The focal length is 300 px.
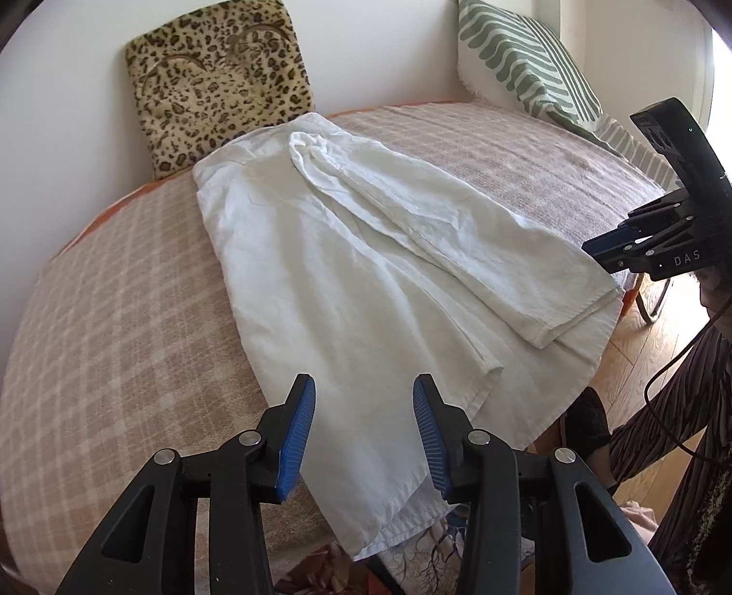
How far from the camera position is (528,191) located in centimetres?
28.0

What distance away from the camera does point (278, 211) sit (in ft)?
0.837

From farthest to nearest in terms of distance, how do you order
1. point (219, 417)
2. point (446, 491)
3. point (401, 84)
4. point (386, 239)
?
1. point (401, 84)
2. point (386, 239)
3. point (219, 417)
4. point (446, 491)

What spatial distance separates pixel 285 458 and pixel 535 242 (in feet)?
0.732

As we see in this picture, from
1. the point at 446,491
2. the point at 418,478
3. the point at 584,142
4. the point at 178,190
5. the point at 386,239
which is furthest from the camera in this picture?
the point at 584,142

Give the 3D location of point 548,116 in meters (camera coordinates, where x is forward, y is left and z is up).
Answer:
(0.563, -0.483, 0.483)

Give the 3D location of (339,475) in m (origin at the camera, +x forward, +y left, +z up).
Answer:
(0.112, 0.012, -0.077)

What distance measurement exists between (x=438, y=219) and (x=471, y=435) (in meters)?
0.193

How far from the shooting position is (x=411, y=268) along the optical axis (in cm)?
19.9

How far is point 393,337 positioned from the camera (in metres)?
0.160

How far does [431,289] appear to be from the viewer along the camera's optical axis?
7.23 inches

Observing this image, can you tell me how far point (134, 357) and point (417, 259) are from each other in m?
0.229

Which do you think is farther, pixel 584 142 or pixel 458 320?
pixel 584 142

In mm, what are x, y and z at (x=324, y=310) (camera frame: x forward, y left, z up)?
(174, 25, -8)

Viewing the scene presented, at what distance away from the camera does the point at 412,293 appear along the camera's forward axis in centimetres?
18.1

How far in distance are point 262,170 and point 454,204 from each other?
21.5cm

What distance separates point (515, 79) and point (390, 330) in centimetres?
85.6

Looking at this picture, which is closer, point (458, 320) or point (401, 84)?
point (458, 320)

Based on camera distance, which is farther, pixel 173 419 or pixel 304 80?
pixel 304 80

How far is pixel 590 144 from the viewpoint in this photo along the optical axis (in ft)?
1.488

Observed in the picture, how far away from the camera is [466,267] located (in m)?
0.193

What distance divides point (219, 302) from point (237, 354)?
0.173 feet

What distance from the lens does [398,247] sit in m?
0.215
